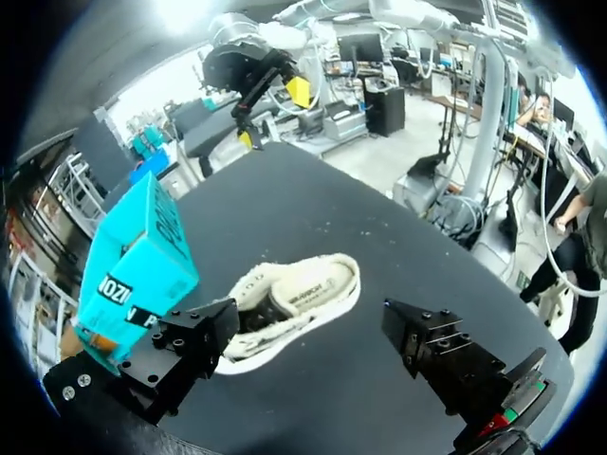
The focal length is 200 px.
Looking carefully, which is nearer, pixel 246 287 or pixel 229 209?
pixel 246 287

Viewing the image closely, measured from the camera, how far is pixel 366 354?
221 millimetres

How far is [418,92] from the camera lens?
2.878 metres

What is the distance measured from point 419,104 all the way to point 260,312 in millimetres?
3874

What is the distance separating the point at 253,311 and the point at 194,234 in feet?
1.073

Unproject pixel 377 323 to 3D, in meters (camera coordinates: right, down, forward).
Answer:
(0.093, 0.125, 0.245)

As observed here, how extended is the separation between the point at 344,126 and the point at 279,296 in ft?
6.461

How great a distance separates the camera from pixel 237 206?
0.474m

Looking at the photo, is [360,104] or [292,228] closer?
[292,228]

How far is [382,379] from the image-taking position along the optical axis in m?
0.194

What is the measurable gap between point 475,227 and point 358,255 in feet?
2.933

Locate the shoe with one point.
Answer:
[296,303]

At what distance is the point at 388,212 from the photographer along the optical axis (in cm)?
36.0

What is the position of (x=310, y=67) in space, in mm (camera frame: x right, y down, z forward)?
(16, -1752, 1593)

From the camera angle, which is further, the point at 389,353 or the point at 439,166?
the point at 439,166

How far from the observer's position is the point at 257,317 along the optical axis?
21.5cm

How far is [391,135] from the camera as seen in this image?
1.968 metres

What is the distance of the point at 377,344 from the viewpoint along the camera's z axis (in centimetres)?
22.7
